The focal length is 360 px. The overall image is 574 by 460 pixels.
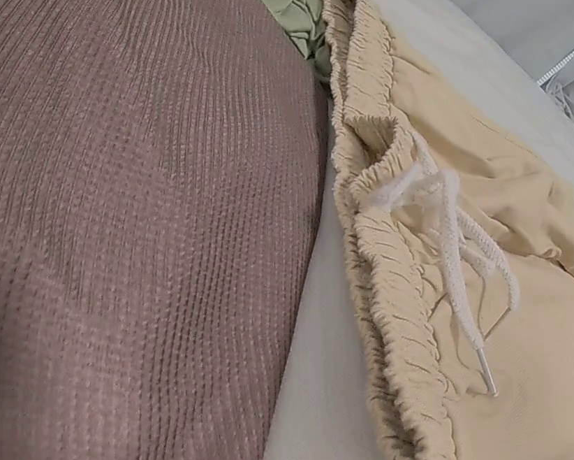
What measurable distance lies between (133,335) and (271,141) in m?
0.09

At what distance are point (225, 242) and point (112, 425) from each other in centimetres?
6.0

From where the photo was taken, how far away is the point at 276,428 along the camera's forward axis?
4.35 inches

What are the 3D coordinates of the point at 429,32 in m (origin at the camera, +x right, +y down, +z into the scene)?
(0.183, -0.297, 0.483)

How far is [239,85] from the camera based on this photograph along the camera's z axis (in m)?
0.15

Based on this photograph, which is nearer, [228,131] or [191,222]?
[191,222]

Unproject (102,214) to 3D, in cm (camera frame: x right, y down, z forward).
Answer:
(-4.4, -0.5, 8.9)

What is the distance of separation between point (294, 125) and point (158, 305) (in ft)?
0.35

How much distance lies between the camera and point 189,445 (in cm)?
8.2

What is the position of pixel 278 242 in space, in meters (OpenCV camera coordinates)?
(-0.003, 0.004, 0.134)

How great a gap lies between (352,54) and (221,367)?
0.17 metres

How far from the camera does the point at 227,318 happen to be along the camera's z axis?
0.11 metres

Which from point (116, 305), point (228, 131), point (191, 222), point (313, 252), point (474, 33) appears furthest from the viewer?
point (474, 33)

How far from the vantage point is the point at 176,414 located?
0.08 metres

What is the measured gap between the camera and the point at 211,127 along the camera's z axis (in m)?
0.13

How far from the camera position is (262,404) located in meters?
0.11

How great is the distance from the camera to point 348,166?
0.501 feet

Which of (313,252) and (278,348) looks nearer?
(278,348)

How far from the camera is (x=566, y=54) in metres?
1.01

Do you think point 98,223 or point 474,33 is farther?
point 474,33

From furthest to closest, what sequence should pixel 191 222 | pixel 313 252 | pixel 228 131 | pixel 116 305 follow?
pixel 313 252 > pixel 228 131 > pixel 191 222 > pixel 116 305

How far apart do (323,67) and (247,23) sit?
2.39 inches

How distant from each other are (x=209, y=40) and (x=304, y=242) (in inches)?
3.65
